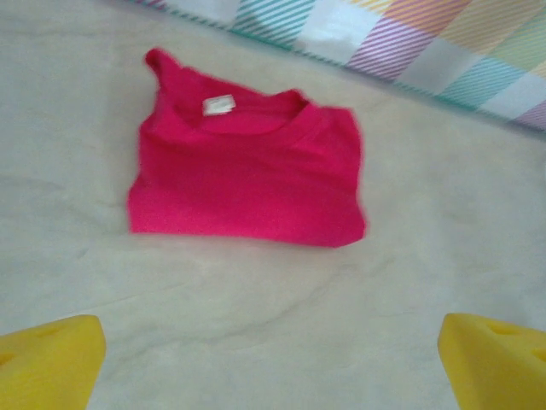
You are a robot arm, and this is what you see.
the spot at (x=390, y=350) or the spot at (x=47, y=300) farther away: the spot at (x=390, y=350)
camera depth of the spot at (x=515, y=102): 555 mm
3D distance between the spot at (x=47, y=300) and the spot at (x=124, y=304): 58 mm
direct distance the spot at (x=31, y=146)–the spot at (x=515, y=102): 688 mm
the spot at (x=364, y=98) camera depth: 475 mm
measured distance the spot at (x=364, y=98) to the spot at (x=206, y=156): 269 mm
